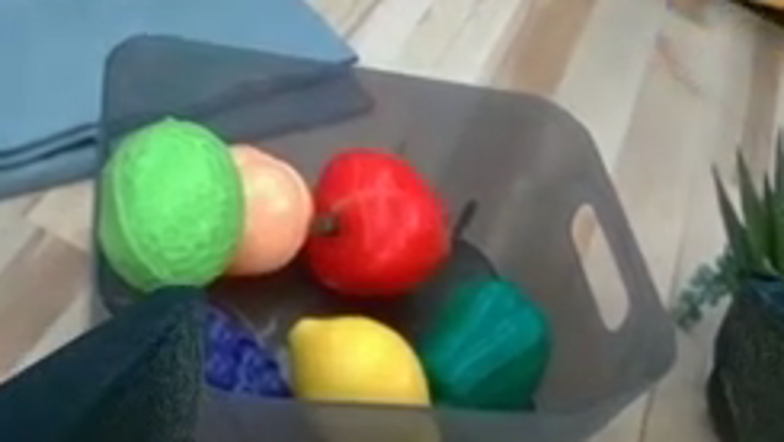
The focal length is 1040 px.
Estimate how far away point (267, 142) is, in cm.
42.1
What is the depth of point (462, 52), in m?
0.584
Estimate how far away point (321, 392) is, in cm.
35.0
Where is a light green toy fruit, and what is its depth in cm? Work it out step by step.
Pixel: (171, 219)
Endpoints: (100, 204), (241, 204)
Apparent size = 241 - 100 = 141 px
Physical size: about 4.7 cm
Distance = focal length * physical size / apparent size = 1040 * 4.7 / 141 = 34.7 cm
